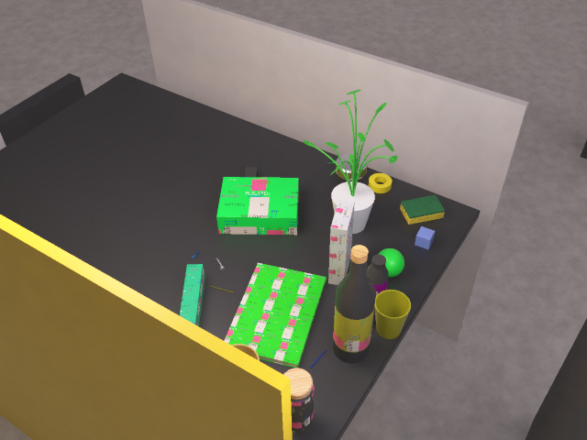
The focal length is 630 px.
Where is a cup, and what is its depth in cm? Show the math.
Position in the image: (391, 308)
Edge pixels: (392, 290), (392, 337)
Span in the image = 337 - 290 = 47 px
Real span ≈ 10.0 cm
Depth = focal length * real span / span in the image = 630 * 10.0 / 47 = 134.0 cm
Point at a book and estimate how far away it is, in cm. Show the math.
Position in the image: (277, 313)
Edge pixels: (241, 301), (311, 324)
Span in the image = sqrt((311 - 241)^2 + (324 - 301)^2) = 74 px
Real span ≈ 16.5 cm
Depth = focal length * real span / span in the image = 630 * 16.5 / 74 = 140.5 cm
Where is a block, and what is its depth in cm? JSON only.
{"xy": [425, 237], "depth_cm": 149.3}
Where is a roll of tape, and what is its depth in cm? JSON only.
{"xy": [381, 179], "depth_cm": 168.5}
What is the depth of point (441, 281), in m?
2.099
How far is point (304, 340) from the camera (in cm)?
131.3
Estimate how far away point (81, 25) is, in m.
3.993
